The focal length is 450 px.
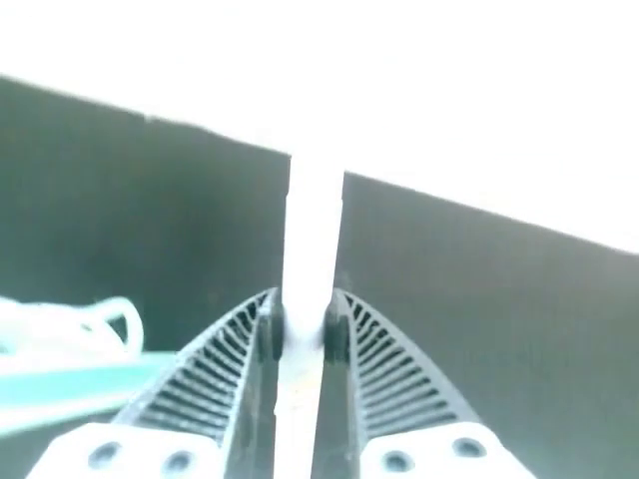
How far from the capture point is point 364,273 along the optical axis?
358 mm

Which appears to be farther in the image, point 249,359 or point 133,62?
point 133,62

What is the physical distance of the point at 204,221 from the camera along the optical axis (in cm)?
38.1

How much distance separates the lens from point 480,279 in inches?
14.11

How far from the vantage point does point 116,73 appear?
45.6cm

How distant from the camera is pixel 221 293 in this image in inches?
13.53

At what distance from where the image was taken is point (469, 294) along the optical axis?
350 mm

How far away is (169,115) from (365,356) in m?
0.411

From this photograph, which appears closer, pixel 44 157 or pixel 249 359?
pixel 249 359

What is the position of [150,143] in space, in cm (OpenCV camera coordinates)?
(-17.2, -9.2, 42.8)

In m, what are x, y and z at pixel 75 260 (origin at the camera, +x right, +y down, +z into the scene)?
(-0.202, 0.017, 0.356)

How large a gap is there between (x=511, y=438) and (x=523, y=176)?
0.217 m

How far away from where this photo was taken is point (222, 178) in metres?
0.408

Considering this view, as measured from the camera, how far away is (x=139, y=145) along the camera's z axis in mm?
427

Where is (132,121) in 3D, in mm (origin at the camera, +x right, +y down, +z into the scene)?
(-196, -117, 446)

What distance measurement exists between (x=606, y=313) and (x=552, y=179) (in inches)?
4.64

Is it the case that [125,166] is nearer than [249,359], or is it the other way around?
[249,359]

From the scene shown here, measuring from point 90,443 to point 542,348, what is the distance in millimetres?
320

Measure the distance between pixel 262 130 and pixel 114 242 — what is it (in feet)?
0.566

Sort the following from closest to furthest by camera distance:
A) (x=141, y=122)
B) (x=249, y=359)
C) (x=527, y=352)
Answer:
(x=249, y=359) < (x=527, y=352) < (x=141, y=122)

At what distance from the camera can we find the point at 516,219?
397 millimetres

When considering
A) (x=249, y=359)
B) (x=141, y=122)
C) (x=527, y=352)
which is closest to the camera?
(x=249, y=359)

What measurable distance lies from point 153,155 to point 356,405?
386mm
